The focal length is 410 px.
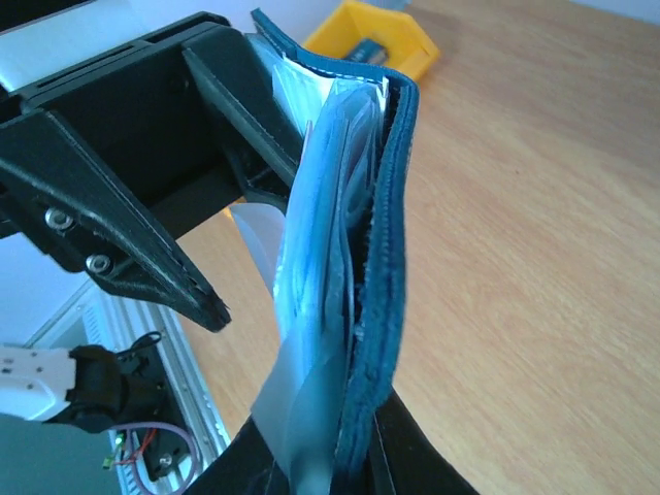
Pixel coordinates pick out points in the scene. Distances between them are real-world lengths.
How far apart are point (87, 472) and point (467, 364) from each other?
55.2 cm

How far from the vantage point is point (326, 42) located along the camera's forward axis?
0.635m

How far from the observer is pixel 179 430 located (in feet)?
1.690

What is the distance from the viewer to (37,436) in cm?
65.1

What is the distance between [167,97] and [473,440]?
38.6 cm

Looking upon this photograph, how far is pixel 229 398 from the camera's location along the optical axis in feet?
1.701

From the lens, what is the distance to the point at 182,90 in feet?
0.461

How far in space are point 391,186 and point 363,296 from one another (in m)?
0.023

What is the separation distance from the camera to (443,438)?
0.390 m

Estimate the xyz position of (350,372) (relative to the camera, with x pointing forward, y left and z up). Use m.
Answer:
(0.066, -0.004, -0.021)

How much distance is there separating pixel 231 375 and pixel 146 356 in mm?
157

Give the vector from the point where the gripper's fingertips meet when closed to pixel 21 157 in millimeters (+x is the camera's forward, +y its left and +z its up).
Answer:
(9, 80, 57)

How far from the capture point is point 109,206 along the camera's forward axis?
10.0cm

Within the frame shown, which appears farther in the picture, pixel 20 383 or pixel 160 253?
pixel 20 383

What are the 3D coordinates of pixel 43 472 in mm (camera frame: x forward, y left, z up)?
(612, 431, -348)

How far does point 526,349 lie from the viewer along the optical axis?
0.388m

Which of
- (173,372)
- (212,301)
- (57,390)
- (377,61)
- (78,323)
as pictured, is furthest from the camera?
(78,323)

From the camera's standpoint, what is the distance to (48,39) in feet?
0.458

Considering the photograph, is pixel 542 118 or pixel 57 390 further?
pixel 542 118

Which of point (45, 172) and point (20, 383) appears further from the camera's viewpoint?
point (20, 383)

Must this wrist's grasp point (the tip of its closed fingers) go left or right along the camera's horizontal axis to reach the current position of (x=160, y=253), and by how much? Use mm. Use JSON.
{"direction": "left", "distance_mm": 40}

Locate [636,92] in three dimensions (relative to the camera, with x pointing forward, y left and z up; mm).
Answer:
(439, -339, 167)

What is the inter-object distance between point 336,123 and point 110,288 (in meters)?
0.103

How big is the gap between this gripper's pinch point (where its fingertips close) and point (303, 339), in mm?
36

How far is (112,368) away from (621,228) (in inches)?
22.80

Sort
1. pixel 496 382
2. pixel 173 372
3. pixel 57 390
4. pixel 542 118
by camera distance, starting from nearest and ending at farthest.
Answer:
pixel 496 382 → pixel 57 390 → pixel 542 118 → pixel 173 372

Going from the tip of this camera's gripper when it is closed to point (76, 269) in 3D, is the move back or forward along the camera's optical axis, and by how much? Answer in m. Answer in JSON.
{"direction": "forward", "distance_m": 0.047}
